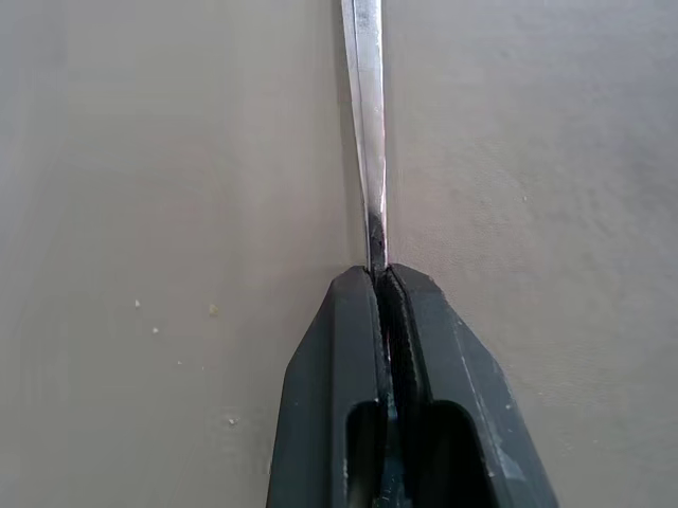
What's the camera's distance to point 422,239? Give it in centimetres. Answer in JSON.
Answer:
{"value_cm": 10.5}
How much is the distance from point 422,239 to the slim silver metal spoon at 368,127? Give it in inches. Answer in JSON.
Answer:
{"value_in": 1.3}
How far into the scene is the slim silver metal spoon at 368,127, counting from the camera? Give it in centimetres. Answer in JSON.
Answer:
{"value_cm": 10.9}
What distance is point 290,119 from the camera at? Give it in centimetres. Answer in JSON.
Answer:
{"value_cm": 11.0}
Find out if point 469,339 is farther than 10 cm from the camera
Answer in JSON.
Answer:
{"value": false}
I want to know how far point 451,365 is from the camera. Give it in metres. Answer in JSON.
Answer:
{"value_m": 0.065}
